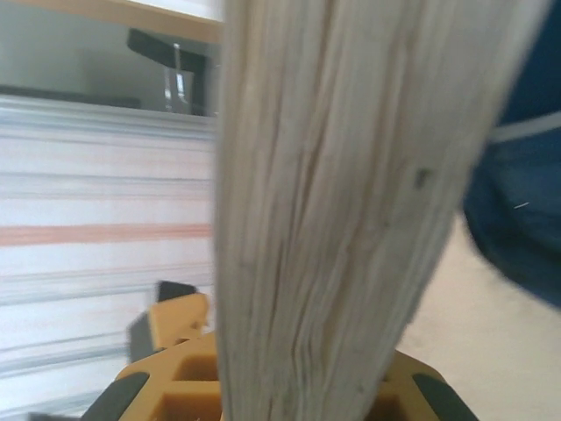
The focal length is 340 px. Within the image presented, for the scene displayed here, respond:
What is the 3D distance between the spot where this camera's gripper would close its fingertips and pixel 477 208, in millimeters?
198

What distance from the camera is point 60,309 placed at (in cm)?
57.5

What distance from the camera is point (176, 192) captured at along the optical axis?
0.703 meters

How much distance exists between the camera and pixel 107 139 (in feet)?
2.189

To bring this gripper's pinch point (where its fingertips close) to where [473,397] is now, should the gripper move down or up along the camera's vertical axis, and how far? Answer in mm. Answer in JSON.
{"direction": "down", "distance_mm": 125}

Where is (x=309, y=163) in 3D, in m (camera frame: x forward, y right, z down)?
(0.049, 0.004, -0.007)

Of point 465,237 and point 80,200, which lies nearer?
point 465,237

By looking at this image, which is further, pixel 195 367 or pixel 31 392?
pixel 31 392

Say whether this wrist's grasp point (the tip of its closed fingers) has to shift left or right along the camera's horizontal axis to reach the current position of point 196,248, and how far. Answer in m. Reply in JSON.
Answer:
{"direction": "left", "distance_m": 0.174}

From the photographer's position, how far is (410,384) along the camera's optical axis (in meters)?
0.060

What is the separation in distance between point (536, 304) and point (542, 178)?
0.359 ft

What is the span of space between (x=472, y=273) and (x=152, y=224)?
56.3 cm

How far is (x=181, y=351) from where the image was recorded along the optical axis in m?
0.072

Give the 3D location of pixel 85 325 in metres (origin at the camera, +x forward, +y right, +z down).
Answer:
(0.585, -0.339, 0.200)

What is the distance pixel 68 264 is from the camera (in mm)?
594

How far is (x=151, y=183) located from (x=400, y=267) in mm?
694

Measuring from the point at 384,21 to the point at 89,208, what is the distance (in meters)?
0.690

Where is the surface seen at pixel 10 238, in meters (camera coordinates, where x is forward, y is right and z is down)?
(0.567, -0.454, 0.048)

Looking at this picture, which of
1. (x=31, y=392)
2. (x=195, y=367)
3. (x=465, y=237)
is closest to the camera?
(x=195, y=367)

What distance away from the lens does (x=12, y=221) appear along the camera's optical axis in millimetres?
573

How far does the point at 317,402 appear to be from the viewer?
0.177ft

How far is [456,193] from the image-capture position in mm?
49

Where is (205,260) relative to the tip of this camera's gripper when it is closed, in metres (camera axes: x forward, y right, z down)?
(0.603, -0.157, 0.067)

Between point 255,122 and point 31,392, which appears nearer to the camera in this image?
point 255,122

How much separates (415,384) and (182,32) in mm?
651

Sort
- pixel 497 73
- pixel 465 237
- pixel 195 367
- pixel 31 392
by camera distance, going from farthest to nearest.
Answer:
pixel 31 392 → pixel 465 237 → pixel 195 367 → pixel 497 73

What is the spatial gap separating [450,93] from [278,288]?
3.7 cm
